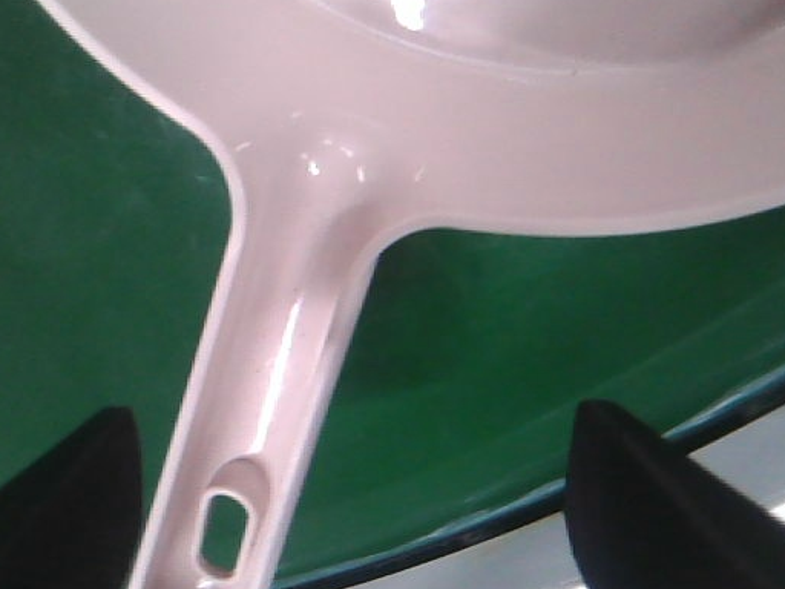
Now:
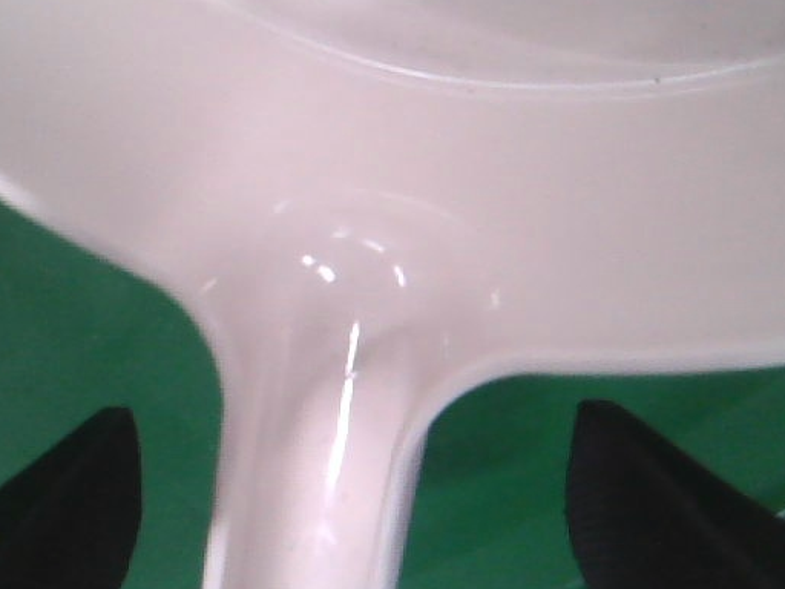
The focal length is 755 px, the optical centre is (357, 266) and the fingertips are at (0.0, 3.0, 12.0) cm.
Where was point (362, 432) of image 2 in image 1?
[321, 282]
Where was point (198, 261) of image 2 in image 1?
[236, 131]
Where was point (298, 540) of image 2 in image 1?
[263, 366]
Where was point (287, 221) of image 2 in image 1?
[297, 125]
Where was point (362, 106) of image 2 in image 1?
[360, 58]
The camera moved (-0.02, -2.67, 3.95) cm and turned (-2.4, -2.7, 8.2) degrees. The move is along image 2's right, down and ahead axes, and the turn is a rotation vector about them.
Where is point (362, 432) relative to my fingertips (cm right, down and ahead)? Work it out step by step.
In image 1: (321, 282)
Lens distortion: small
Without the rotation = (321, 282) rotated by (2.4, 2.7, -8.2) degrees = (357, 253)
Parallax in y = 253 - 432 = -179 px
Pixels from centre = 253 - 266 = -13 px
Depth = (focal length * move down - pixels from centre * move ahead) / parallax = (755 * (-2.67) - (-13) * 3.95) / (-179) = (-2015.85 - (-51.35)) / (-179) = -1964.5 / (-179) = 11.0 cm
Right of the camera = (x - centre x) * depth / focal length = (362 - 357) * 11.0 / 755 = 0.1 cm
Down from the camera = (y - centre y) * depth / focal length = (432 - 266) * 11.0 / 755 = 2.4 cm
Offset = (right, down, depth) - fingertips = (0.1, 2.4, 11.0) - (0.0, 3.0, 12.0) = (0.1, -0.6, -1.0) cm
Would closing now pinch that exact spot? yes
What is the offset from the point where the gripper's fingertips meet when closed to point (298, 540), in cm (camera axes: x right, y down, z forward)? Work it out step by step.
In image 1: (263, 366)
Lens distortion: small
Without the rotation = (263, 366) rotated by (2.4, 2.7, -8.2) degrees = (312, 343)
Parallax in y = 343 - 540 = -197 px
Pixels from centre = 343 - 266 = 77 px
Depth = (focal length * move down - pixels from centre * move ahead) / parallax = (755 * (-2.67) - 77 * 3.95) / (-197) = (-2015.85 - 304.15) / (-197) = -2320 / (-197) = 11.8 cm
Right of the camera = (x - centre x) * depth / focal length = (298 - 357) * 11.8 / 755 = -0.9 cm
Down from the camera = (y - centre y) * depth / focal length = (540 - 266) * 11.8 / 755 = 4.3 cm
Offset = (right, down, depth) - fingertips = (-0.9, 4.3, 11.8) - (0.0, 3.0, 12.0) = (-0.9, 1.3, -0.2) cm
Would closing now pinch that exact spot? maybe
